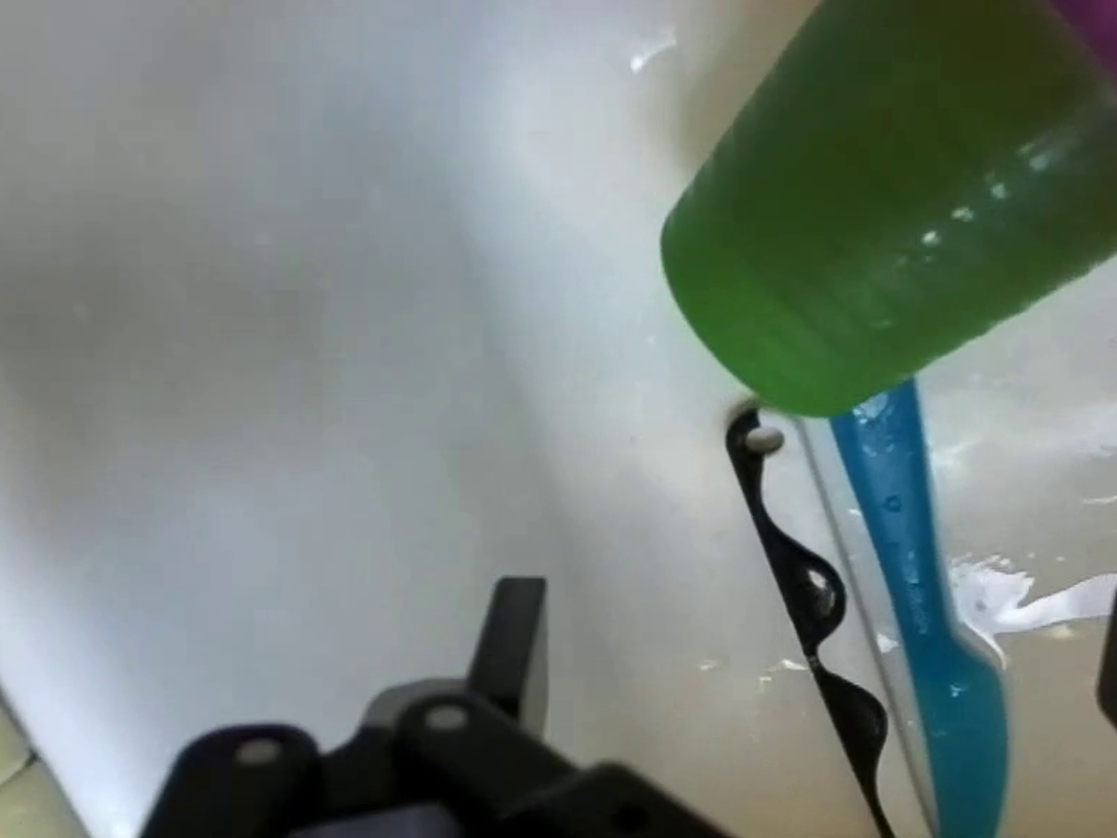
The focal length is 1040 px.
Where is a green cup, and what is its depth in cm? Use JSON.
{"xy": [938, 167], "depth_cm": 17.0}
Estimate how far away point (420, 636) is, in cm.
31.1
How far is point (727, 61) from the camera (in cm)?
22.9
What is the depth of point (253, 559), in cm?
31.0
